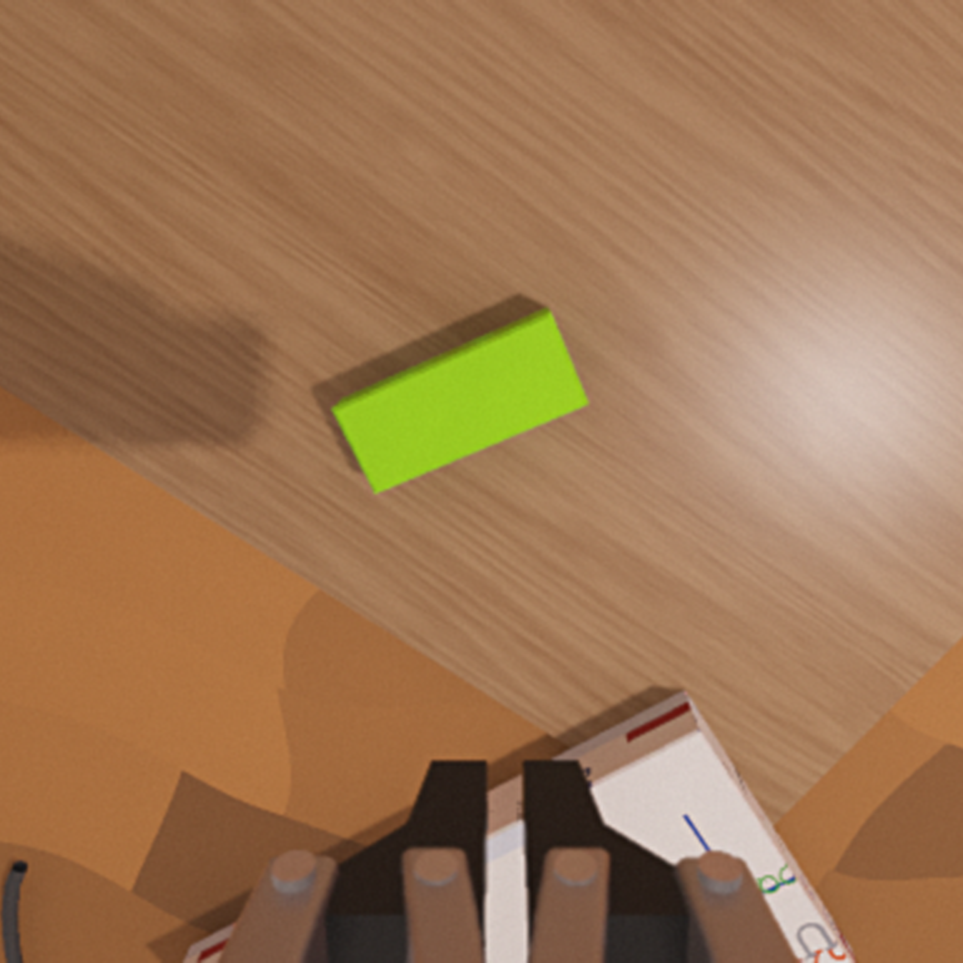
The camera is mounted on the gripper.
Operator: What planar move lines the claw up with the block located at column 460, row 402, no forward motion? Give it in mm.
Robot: 10 mm left, 31 mm up.
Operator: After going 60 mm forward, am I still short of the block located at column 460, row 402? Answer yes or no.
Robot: Yes.
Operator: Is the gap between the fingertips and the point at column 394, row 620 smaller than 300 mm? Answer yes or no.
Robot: Yes.
